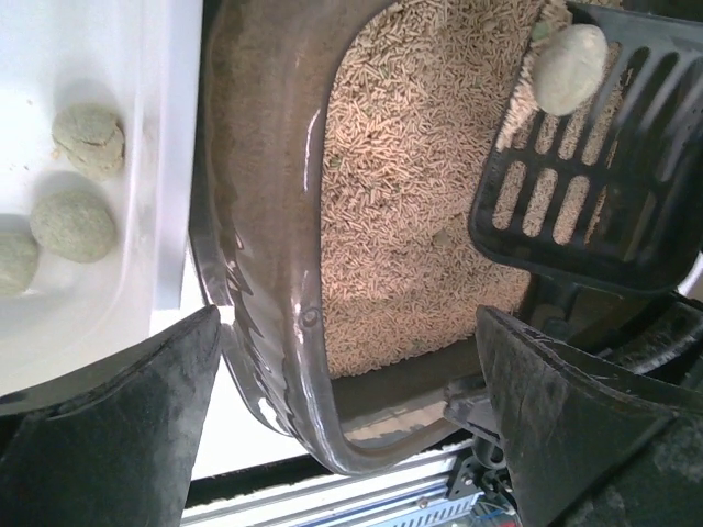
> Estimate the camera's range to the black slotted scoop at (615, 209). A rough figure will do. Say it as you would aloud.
twenty centimetres
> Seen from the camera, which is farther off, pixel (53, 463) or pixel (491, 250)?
pixel (491, 250)
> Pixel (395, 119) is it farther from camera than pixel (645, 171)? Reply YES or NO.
YES
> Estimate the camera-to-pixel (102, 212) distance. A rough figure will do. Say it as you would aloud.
nineteen centimetres
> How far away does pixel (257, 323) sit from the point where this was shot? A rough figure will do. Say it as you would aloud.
seventeen centimetres
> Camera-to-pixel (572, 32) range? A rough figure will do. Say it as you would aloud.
seventeen centimetres
